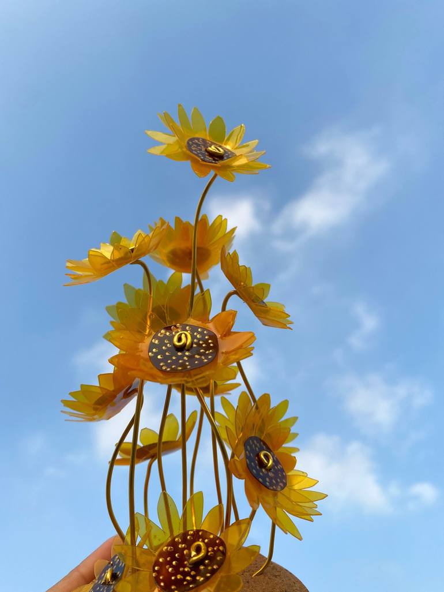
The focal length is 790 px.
Determine the distance from the flower center disc at 180,353 to the glossy yellow petal at 168,514. Use inches. Return JSON.
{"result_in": 2.8}

Tell me the distance from the camera to the yellow translucent flower at 173,325. Use inches. Return JSON.
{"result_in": 14.6}

i need the depth for the curved stem at 134,461
Use inches. Return JSON.
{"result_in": 13.9}

